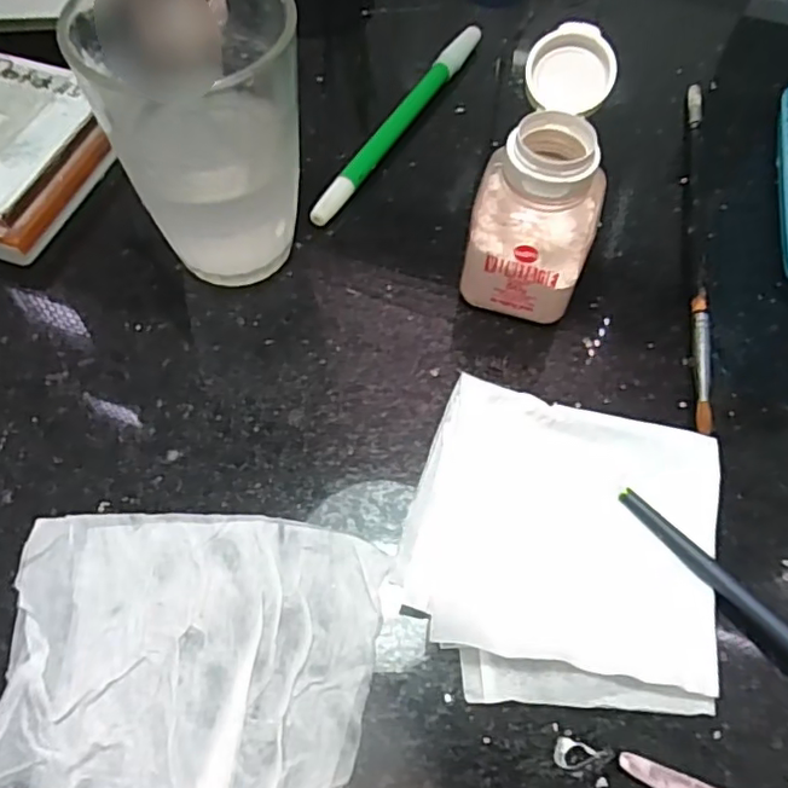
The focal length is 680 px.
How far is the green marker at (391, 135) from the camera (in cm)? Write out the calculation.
Edges: (478, 27), (312, 224)
Physical size parallel to the image plane ≈ 11.7 cm
Apparent size = √((478 - 312)² + (224 - 27)²) = 258 px
Distance from the camera = focal length · physical size / apparent size = 680 · 11.7 / 258 = 30.8 cm
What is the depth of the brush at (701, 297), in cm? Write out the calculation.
Edges: (690, 85), (705, 435)
Physical size parallel to the image plane ≈ 14.3 cm
Apparent size = √((705 - 690)² + (435 - 85)²) = 350 px
Distance from the camera = focal length · physical size / apparent size = 680 · 14.3 / 350 = 27.8 cm
